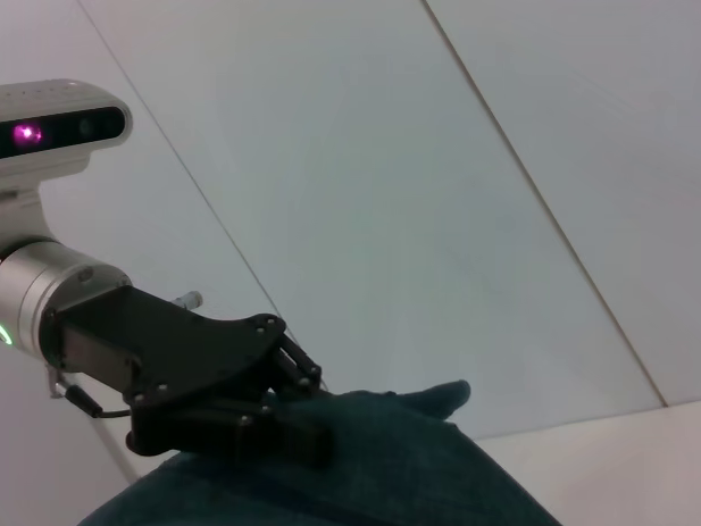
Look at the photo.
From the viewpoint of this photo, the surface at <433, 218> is 57.5 cm away.
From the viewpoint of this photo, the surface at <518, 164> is 49.6 cm away.
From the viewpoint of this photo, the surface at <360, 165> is 60.4 cm away.
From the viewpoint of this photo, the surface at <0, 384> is 141.5 cm away.
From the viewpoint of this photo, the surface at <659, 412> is 50.0 cm away.
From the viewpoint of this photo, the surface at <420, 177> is 56.4 cm away.
